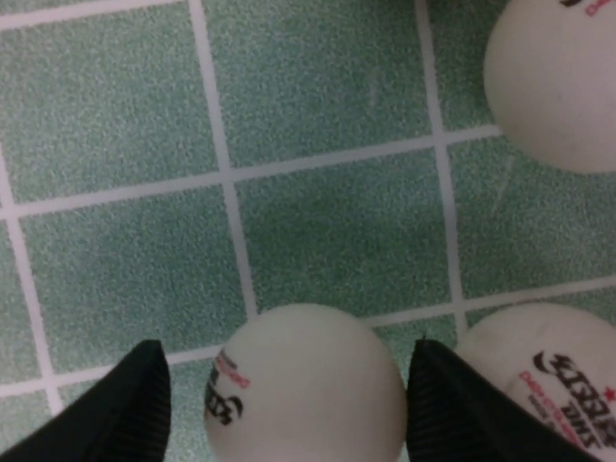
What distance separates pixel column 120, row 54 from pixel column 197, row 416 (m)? 0.083
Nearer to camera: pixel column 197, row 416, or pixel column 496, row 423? pixel column 496, row 423
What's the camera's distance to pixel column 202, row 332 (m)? 0.130
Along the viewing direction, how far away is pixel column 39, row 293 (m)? 0.126
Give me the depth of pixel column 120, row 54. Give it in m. 0.123
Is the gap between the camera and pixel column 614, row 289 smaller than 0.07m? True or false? False.
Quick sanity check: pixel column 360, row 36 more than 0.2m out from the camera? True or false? False.
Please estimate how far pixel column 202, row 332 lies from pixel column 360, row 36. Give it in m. 0.074
